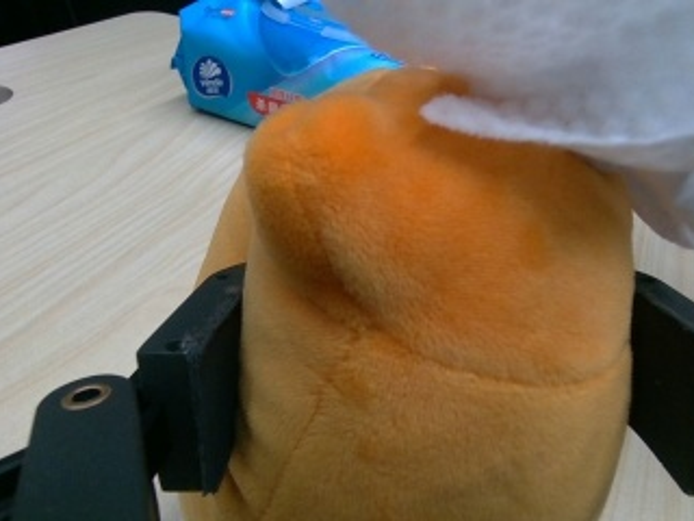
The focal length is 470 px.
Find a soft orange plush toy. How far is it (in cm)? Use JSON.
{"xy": [432, 242], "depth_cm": 5.9}
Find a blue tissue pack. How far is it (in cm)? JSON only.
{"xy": [265, 53], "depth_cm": 29.6}
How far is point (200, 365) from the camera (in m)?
0.066
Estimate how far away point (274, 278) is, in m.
0.067
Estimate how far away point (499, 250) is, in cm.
6.1
